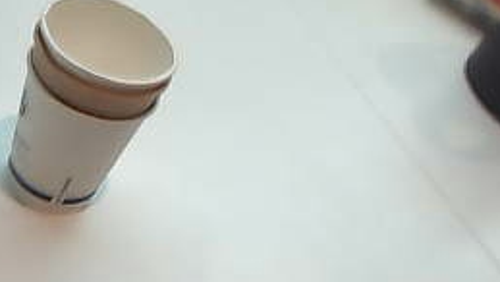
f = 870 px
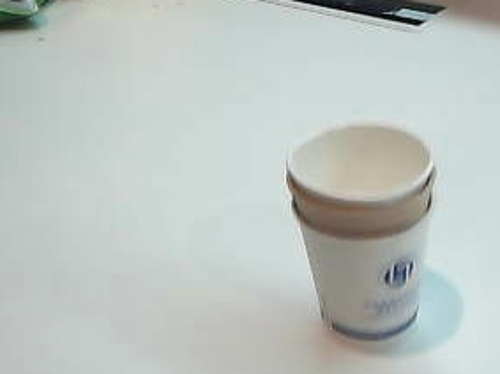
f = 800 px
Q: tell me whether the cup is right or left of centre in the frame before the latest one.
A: left
